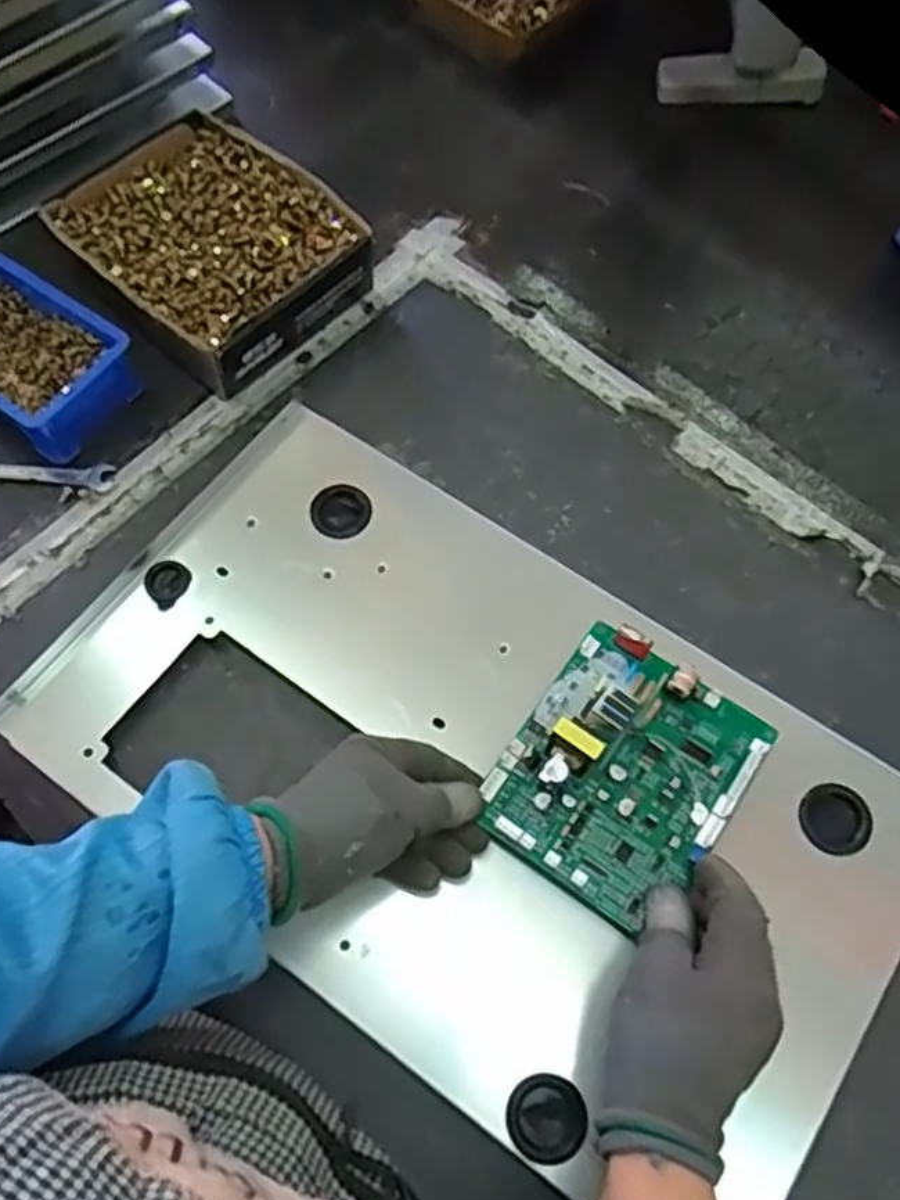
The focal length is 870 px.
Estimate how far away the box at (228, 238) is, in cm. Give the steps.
Edges: (134, 150), (313, 336)
Physical span ≈ 20.5 cm
Span in the image = √((313 - 134)² + (336 - 150)²) = 258 px
Depth = focal length · physical span / span in the image = 870 · 20.5 / 258 = 69.1 cm
